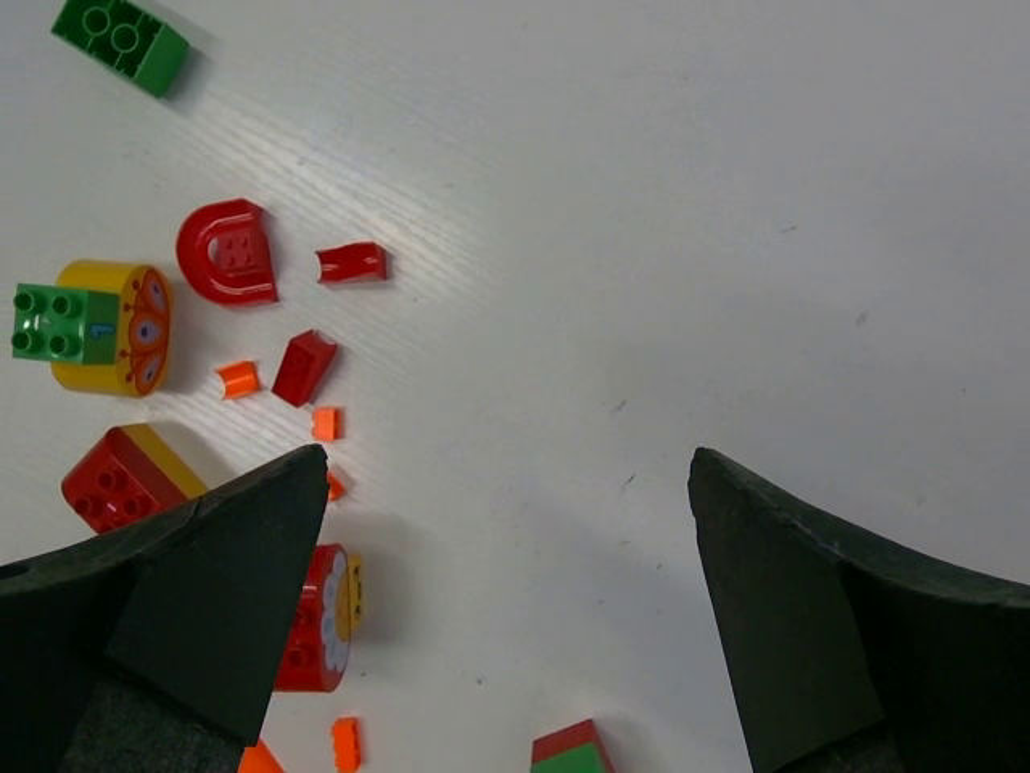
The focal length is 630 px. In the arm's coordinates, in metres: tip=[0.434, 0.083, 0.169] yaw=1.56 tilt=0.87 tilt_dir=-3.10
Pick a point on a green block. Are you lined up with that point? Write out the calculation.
Green block: at (61, 322)
Spot straight below the gripper: (538, 420)
Error right in the image: about -0.194 m
Error up in the image: about 0.043 m
Image right, in the arm's axes = (cos(yaw), sin(yaw)) = (cos(1.56), sin(1.56)) = (0.011, 1.000)
Image up, in the arm's axes = (-sin(yaw), cos(yaw)) = (-1.000, 0.011)
Move = error right * image right + error up * image up = -0.194 * (0.011, 1.000) + 0.043 * (-1.000, 0.011) = (-0.045, -0.194) m
Target = tip + move = (0.434, 0.083) + (-0.045, -0.194) = (0.389, -0.111) m
Length of the move = sqrt((-0.045)^2 + (-0.194)^2) = 0.199 m
Lined up (within 0.02 m)? 0.199 >= 0.02, so no
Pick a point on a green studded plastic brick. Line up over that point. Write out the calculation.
Green studded plastic brick: at (126, 39)
Spot straight below the gripper: (538, 420)
Error right in the image: about -0.195 m
Error up in the image: about 0.180 m
Image right, in the arm's axes = (cos(yaw), sin(yaw)) = (cos(1.56), sin(1.56)) = (0.011, 1.000)
Image up, in the arm's axes = (-sin(yaw), cos(yaw)) = (-1.000, 0.011)
Move = error right * image right + error up * image up = -0.195 * (0.011, 1.000) + 0.180 * (-1.000, 0.011) = (-0.182, -0.193) m
Target = tip + move = (0.434, 0.083) + (-0.182, -0.193) = (0.252, -0.110) m
Length of the move = sqrt((-0.182)^2 + (-0.193)^2) = 0.265 m
Already lined up (within 0.02 m)? 0.265 >= 0.02, so no
